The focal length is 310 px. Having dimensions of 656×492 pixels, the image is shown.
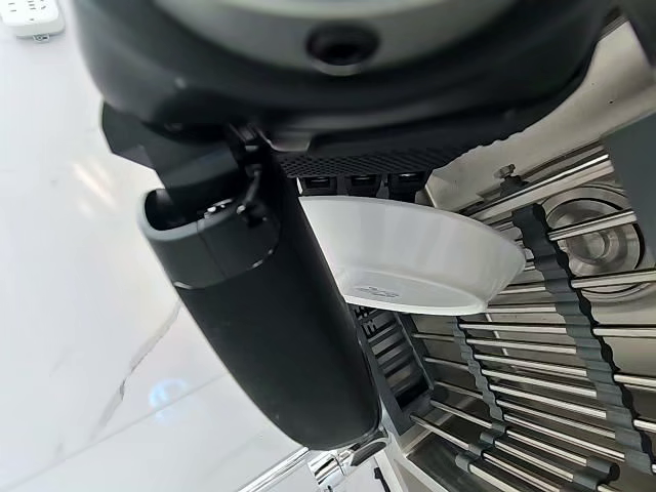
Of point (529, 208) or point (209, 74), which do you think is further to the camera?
point (529, 208)

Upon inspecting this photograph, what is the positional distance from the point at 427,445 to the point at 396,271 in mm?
270

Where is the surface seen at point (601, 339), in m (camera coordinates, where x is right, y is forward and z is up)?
(0.159, 0.178, -0.049)

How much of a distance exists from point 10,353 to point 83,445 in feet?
0.461

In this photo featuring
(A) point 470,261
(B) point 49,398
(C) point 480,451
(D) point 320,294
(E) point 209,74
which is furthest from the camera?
(B) point 49,398

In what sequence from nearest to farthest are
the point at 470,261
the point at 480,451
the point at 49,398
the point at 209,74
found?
1. the point at 209,74
2. the point at 470,261
3. the point at 480,451
4. the point at 49,398

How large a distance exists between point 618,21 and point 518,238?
4.65 inches

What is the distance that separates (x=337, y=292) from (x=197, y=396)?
416 mm

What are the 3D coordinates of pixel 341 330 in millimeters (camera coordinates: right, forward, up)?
(3, 72, -18)

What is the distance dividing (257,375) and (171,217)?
0.039m

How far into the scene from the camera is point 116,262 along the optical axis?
0.402 meters

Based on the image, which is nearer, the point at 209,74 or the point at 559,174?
the point at 209,74

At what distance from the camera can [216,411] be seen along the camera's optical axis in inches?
16.14

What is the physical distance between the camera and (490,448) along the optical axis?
260 mm

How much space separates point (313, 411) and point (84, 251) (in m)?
0.447

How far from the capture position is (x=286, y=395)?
2.88 inches

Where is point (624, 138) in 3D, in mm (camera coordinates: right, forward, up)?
(74, 76, 29)

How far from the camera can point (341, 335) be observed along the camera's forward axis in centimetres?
7.2

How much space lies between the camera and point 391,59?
42mm

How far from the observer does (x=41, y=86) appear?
1.332 ft

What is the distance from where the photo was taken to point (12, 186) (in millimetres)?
383

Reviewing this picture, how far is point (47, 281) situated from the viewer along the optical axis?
380 mm

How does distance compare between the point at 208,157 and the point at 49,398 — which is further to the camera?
the point at 49,398
